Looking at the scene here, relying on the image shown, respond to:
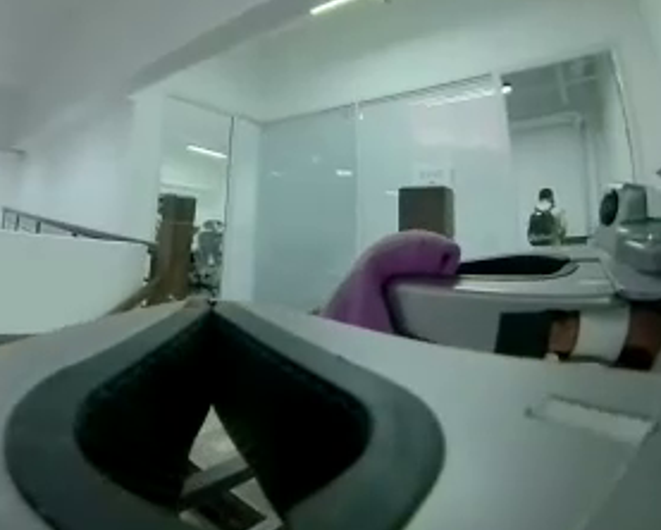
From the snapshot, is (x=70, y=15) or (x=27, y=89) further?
(x=27, y=89)

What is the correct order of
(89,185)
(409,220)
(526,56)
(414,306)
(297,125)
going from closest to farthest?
(414,306)
(409,220)
(526,56)
(89,185)
(297,125)

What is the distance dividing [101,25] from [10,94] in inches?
150.95

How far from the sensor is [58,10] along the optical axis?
246.2 cm

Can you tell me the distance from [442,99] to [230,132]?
84.46 inches

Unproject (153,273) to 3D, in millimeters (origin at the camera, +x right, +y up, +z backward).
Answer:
(-971, -94, -1930)

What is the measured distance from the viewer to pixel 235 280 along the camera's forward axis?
3.795m

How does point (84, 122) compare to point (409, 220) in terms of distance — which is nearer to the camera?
point (409, 220)

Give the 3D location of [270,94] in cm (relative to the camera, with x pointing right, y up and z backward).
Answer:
(-59.8, 189.4, -374.4)

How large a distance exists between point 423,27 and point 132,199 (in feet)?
9.704

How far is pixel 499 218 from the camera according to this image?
2.852 m

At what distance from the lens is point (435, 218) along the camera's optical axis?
1.111 metres

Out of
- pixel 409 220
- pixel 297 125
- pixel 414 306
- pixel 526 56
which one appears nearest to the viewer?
pixel 414 306

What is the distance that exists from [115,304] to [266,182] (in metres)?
2.522

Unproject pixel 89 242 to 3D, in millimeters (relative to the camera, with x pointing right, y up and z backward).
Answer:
(-1171, 42, -1558)

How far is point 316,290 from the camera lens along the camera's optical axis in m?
3.678

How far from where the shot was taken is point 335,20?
319.2cm

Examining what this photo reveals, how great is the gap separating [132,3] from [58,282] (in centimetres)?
220.7

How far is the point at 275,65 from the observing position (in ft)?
11.992

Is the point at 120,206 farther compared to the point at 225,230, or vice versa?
the point at 225,230

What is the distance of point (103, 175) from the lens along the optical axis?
9.243 feet

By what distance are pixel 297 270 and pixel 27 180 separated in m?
4.891

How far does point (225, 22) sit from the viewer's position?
56.83 inches
